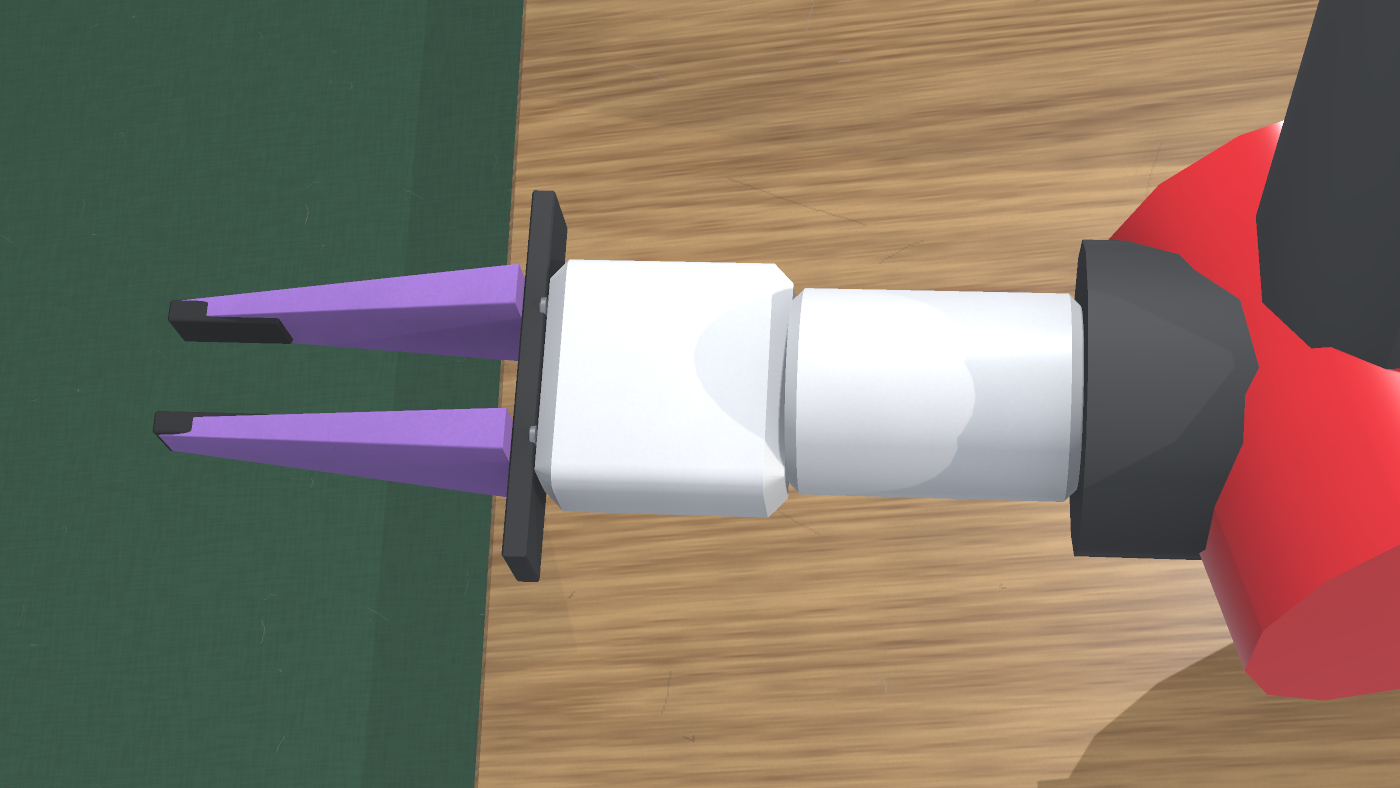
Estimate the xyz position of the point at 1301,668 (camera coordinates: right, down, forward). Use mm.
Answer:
(144, 66, 586)

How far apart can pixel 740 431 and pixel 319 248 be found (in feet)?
4.121

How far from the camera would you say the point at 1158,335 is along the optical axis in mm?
570

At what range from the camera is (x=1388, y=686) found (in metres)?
0.614

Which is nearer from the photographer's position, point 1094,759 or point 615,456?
point 615,456

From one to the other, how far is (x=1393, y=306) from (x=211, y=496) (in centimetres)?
130.2

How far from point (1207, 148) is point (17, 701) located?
1.135 metres

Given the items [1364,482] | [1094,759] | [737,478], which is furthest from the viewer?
[1094,759]

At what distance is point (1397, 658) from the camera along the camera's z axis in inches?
23.51

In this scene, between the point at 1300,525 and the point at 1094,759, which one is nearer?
the point at 1300,525

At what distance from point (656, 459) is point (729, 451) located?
0.018 m

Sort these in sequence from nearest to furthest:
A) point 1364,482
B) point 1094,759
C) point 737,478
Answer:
point 1364,482 → point 737,478 → point 1094,759

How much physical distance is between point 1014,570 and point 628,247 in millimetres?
184

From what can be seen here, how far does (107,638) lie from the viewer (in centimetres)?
171.1

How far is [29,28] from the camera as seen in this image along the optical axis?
1974 millimetres

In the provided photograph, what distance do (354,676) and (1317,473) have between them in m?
1.177

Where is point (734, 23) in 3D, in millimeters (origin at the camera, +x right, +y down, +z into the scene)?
(12, -134, 887)

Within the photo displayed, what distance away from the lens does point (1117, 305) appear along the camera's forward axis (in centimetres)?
57.4

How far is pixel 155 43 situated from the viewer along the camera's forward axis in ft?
6.353

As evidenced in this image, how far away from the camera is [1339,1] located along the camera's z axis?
0.533 m

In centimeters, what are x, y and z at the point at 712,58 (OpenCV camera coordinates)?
(0.4, -12.1, 88.2)

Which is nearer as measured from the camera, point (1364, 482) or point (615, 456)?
point (1364, 482)

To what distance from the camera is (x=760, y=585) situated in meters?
0.788
